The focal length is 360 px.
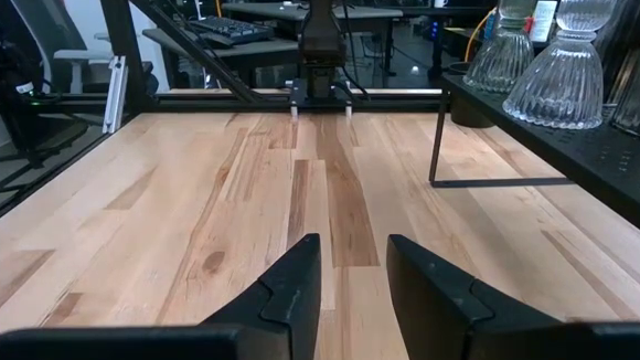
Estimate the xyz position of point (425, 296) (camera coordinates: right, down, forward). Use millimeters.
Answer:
(22, 25, 75)

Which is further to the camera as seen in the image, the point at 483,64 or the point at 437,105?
the point at 437,105

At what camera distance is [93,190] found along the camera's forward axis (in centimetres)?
45.2

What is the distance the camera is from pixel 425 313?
0.076 meters

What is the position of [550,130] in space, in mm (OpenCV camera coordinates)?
(168, -36, 258)

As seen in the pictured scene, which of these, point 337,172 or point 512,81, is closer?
point 512,81

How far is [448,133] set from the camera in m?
0.636

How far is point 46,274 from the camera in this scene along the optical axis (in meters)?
0.318

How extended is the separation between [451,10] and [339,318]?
316.3cm

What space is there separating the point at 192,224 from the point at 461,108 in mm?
523

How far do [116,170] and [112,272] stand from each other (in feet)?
0.748

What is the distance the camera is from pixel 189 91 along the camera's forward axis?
82.0 centimetres

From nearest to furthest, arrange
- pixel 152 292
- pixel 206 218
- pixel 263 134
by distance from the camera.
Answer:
pixel 152 292 < pixel 206 218 < pixel 263 134

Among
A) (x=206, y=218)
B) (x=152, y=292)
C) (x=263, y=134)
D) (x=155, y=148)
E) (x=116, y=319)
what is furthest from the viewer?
(x=263, y=134)

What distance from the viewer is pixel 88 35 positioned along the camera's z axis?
1.949m

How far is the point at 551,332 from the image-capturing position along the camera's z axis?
0.040 meters

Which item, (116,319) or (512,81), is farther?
(512,81)

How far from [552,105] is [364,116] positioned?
0.470 metres

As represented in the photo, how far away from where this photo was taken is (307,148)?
0.577 meters

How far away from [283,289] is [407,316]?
3.5 cm

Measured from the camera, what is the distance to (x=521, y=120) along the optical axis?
0.910 feet

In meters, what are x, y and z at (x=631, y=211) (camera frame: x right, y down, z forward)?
(0.154, 0.016, 0.174)

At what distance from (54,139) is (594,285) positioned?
86.1 cm
